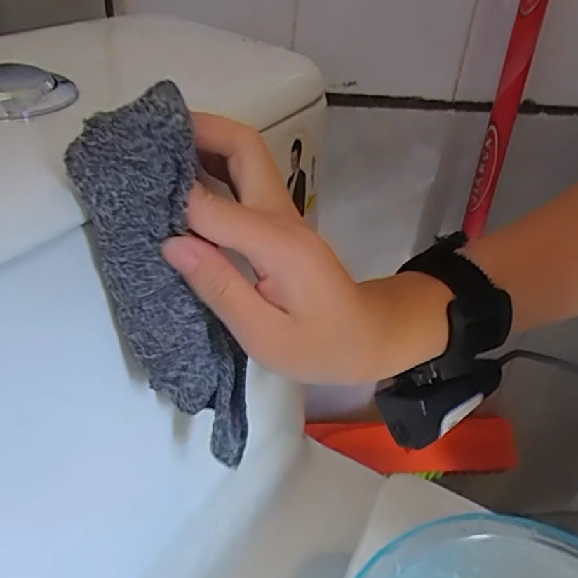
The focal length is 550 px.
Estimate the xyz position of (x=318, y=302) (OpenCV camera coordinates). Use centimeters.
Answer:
(1.1, 0.5, 21.4)

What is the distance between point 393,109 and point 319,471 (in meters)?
0.34

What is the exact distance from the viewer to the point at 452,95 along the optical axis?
0.51 m

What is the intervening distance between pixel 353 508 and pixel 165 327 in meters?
0.32

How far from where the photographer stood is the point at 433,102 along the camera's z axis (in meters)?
0.52

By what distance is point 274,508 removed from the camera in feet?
1.57

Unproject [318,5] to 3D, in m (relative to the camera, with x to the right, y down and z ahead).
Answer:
(0.024, -0.234, 0.457)

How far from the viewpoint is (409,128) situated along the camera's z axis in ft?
1.73

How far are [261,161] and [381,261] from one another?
0.40 meters

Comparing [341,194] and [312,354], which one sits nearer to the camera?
[312,354]

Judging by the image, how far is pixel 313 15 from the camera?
1.511ft

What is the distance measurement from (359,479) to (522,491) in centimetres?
50.6

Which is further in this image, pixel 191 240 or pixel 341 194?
pixel 341 194

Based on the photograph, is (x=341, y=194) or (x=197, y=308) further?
(x=341, y=194)

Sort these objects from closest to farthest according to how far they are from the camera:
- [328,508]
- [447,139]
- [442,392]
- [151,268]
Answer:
1. [151,268]
2. [442,392]
3. [328,508]
4. [447,139]

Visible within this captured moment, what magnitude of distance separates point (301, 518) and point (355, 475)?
0.06 meters

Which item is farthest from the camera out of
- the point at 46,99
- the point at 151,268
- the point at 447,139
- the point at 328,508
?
the point at 447,139

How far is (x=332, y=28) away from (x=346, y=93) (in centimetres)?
5.6

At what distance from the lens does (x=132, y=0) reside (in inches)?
17.11

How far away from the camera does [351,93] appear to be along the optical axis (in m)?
0.50

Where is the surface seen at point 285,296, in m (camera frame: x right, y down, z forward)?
(-0.001, 0.003, 0.210)

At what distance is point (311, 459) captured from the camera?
50.4 cm

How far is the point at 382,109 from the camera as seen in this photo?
0.51 meters
